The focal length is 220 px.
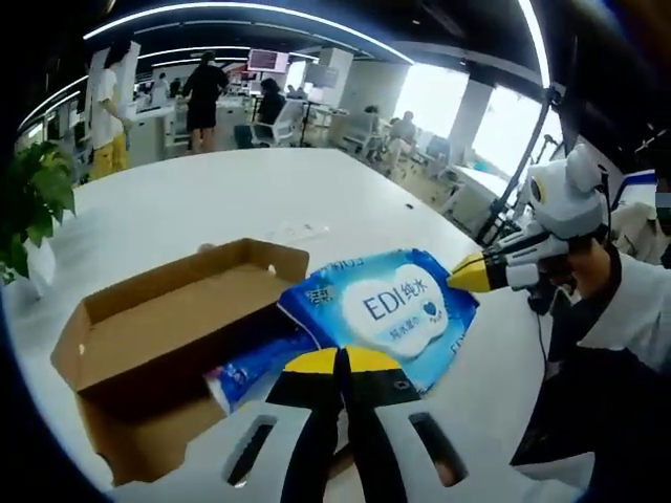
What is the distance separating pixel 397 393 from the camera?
0.068 meters

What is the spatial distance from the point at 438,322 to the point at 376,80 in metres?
6.366

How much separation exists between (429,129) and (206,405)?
5.300 meters

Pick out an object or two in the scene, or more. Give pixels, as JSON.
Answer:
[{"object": "shoe box", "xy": [157, 335]}]

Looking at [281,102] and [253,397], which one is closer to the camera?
[253,397]

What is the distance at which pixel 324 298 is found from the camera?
0.138 m

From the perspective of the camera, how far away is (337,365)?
97 mm

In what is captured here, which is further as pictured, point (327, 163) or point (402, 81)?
point (402, 81)

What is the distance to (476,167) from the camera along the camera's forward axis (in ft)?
10.395

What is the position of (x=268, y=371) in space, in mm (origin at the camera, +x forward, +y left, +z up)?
(181, 71, -116)

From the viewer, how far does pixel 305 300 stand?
133mm

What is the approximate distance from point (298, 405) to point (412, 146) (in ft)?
13.360

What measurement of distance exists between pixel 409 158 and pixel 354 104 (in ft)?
9.498

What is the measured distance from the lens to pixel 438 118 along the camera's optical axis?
3.930 metres

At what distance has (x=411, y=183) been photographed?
341.8 centimetres

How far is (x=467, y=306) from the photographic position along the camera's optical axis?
19.8 cm

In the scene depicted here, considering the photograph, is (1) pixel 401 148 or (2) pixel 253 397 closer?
(2) pixel 253 397

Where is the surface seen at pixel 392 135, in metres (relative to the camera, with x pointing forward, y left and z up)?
(3.343, -0.832, 1.946)
